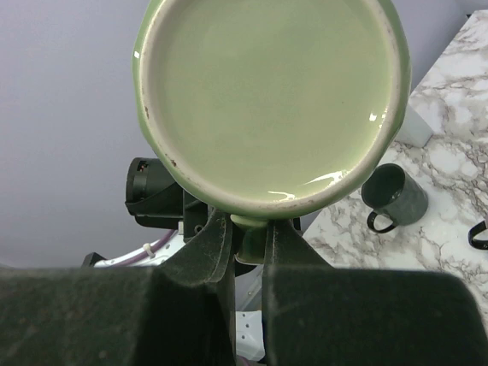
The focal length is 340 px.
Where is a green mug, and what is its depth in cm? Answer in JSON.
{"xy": [273, 64], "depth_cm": 8.8}
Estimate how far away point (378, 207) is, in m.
0.585
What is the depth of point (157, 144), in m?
0.091
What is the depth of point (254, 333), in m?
0.523
